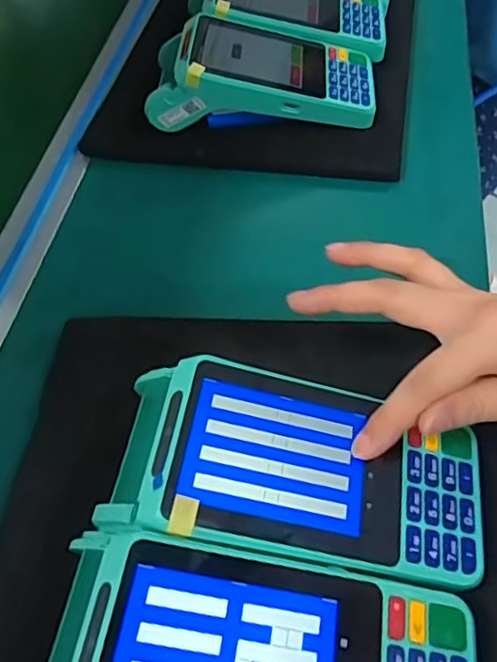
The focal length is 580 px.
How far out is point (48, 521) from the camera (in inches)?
12.23

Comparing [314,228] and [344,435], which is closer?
[344,435]

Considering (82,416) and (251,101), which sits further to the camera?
(251,101)

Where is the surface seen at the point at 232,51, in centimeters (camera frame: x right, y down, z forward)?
(-1.2, -20.7, 40.0)

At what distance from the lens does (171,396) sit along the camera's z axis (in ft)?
0.892

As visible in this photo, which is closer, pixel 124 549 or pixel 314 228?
pixel 124 549

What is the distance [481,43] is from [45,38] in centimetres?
75.6

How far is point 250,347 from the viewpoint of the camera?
343mm

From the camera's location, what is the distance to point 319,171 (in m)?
0.413

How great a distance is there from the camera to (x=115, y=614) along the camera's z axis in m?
0.233

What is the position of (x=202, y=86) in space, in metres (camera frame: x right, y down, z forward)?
(-0.032, -0.173, 0.387)

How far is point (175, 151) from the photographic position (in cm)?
43.1

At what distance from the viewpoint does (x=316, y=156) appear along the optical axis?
411mm

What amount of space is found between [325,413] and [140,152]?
0.268 metres

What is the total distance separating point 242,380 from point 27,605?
0.142 metres

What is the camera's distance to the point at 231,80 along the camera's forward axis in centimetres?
38.4

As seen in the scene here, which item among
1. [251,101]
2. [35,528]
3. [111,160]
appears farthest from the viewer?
[111,160]

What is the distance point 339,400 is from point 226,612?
0.098 metres

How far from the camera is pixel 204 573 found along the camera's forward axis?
0.241m

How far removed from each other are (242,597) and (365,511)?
0.202 feet

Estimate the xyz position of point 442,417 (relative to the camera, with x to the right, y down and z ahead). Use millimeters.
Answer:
(85, 36, 254)

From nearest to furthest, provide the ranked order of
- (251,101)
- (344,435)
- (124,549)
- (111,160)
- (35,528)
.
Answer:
1. (124,549)
2. (344,435)
3. (35,528)
4. (251,101)
5. (111,160)

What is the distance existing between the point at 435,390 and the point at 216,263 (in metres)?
0.199
